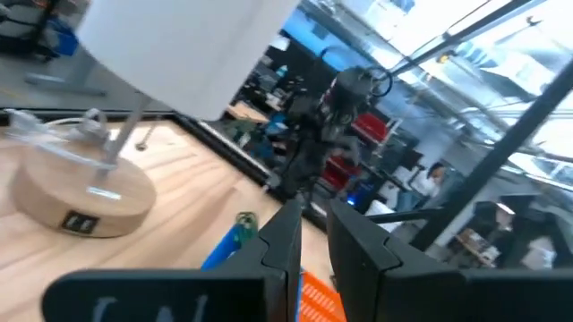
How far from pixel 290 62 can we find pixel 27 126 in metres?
4.466

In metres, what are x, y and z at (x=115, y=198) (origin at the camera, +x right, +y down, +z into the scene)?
(-0.197, 0.039, 0.328)

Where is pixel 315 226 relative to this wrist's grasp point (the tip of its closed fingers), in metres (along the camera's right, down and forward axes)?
(0.061, 0.149, 0.663)

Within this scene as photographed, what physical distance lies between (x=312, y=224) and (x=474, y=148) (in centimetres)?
435.7

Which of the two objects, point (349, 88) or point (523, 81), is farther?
point (523, 81)

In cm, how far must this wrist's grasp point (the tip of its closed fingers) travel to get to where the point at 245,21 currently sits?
21.3

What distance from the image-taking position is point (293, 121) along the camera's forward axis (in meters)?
0.518

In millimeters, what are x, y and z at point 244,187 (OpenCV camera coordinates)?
(-106, 57, 698)

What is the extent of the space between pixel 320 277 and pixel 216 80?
42.5cm

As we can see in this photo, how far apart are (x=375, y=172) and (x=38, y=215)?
354.1cm

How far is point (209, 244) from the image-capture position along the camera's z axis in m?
0.426

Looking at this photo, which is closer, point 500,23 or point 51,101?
point 51,101

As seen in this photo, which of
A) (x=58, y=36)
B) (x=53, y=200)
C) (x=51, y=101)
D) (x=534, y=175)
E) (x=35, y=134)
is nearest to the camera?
(x=53, y=200)

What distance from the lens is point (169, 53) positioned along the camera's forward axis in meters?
0.249

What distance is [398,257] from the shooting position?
63 millimetres

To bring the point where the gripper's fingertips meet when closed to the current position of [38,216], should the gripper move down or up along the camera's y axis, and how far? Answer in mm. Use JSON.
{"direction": "down", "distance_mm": 33}

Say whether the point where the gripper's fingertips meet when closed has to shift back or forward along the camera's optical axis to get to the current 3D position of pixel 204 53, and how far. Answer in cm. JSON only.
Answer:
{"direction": "forward", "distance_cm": 14.7}

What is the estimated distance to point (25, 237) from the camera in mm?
261

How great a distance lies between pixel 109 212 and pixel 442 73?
4839 mm

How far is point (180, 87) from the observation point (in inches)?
10.37

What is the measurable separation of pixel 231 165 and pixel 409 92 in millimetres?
4274

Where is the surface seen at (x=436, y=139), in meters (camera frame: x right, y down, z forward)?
(2.228, -0.361, 4.354)

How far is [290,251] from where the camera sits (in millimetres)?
66

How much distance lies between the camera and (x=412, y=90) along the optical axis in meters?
4.377

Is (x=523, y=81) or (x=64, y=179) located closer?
(x=64, y=179)

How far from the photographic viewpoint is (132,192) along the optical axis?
355 mm

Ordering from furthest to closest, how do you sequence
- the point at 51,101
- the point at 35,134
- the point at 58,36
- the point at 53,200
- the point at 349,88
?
the point at 58,36, the point at 51,101, the point at 349,88, the point at 35,134, the point at 53,200
